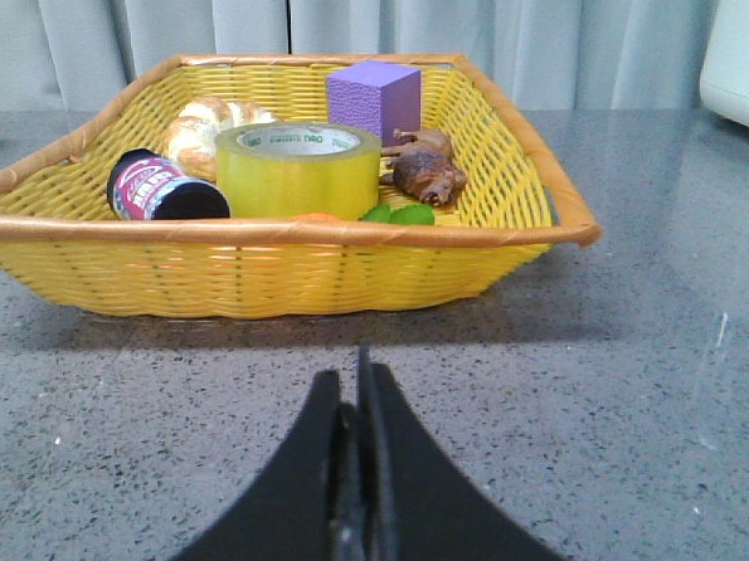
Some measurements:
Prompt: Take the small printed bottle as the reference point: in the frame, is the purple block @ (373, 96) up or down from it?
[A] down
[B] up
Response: [B] up

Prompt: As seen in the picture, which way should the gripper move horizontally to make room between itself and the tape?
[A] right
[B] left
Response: [A] right

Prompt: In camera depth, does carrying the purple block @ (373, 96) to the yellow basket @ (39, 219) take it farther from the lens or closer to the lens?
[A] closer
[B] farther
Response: [A] closer

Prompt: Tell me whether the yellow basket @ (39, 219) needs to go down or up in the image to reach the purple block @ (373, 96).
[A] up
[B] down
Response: [A] up

